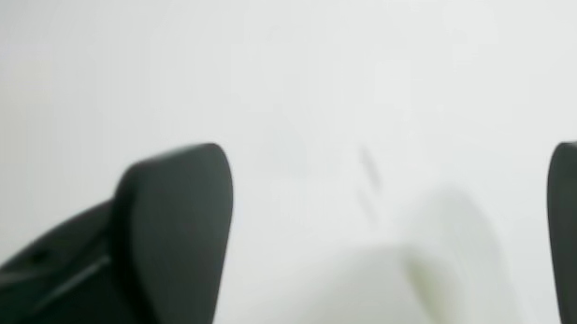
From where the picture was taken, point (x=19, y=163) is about 8.4 inches away.
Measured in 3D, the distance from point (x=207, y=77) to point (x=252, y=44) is 0.8 inches.
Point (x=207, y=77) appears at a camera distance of 8.0 inches.
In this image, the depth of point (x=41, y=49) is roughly 9.6 inches.
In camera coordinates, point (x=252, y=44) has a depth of 8.1 inches.
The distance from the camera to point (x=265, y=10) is 8.4 inches.
